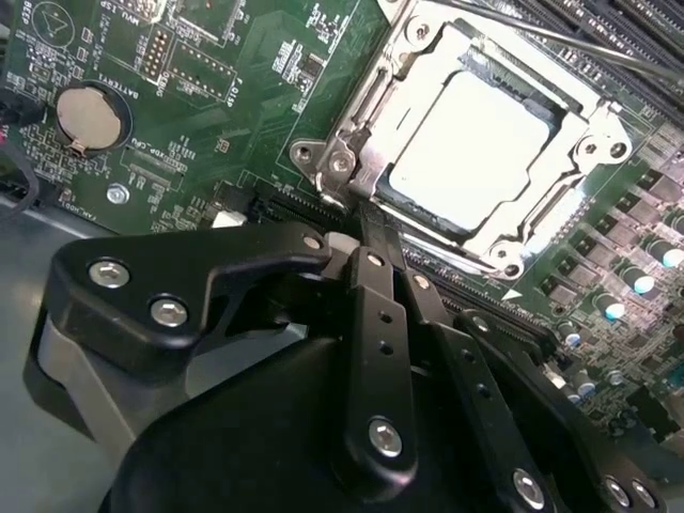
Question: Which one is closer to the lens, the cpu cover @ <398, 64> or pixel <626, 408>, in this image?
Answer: The cpu cover @ <398, 64> is nearer.

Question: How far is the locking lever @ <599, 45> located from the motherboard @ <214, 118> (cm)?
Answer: Straight line: 12.4 centimeters.

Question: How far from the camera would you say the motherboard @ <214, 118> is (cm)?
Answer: 14.1 centimeters or so.

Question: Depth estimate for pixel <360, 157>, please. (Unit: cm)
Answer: Maybe 14.0 centimeters.

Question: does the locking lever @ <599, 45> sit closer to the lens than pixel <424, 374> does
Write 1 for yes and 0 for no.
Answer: 0

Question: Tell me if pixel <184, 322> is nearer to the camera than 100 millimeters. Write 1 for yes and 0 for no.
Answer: 1

